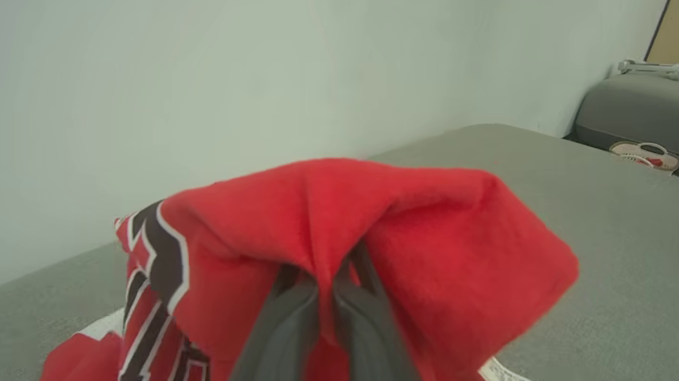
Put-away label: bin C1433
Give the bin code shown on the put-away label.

C1433

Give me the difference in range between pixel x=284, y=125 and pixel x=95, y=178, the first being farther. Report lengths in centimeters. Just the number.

12.6

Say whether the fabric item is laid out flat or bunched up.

Bunched up

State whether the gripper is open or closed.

Closed, or nearly so

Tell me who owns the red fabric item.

Can't tell from the photo

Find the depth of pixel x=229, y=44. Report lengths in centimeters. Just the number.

42.7

